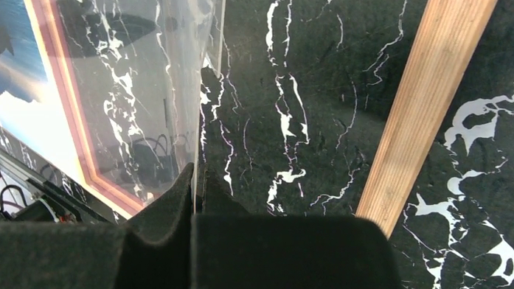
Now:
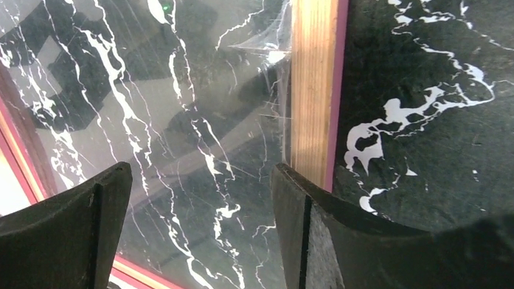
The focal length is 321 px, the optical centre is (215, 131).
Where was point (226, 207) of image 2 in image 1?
[289, 171]
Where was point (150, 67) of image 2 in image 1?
[244, 14]
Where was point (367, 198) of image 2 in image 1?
[458, 180]
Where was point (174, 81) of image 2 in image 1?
[268, 32]
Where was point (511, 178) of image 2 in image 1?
out of view
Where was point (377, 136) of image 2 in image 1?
[493, 115]
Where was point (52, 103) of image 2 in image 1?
[120, 44]
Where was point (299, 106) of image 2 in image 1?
[417, 71]
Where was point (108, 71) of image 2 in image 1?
[193, 15]
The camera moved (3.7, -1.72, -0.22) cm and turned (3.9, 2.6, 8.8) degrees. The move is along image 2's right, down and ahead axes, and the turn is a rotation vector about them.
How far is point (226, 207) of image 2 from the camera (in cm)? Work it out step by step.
Match in image 1: (289, 171)
Lens distortion: small
Corrected for the turn = (289, 171) rotated by (-3.9, -2.6, -8.8) degrees = (281, 182)
Disparity in x = 281 - 226 = 55 px
Pixels from centre = 281 - 215 = 66 px
Depth = (focal length × move right - pixels from centre × move ahead) / disparity = (321 × 3.7 - 66 × (-0.22)) / 55 = (1187.7 - (-14.52)) / 55 = 1202.22 / 55 = 21.9 cm
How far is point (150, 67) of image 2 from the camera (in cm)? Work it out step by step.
Match in image 1: (244, 14)
Lens distortion: small
Corrected for the turn = (244, 14) rotated by (-3.9, -2.6, -8.8) degrees = (213, 36)
Disparity in x = 213 - 150 = 63 px
Pixels from centre = 213 - 215 = -2 px
Depth = (focal length × move right - pixels from centre × move ahead) / disparity = (321 × 3.7 - (-2) × (-0.22)) / 63 = (1187.7 - 0.44) / 63 = 1187.26 / 63 = 18.8 cm
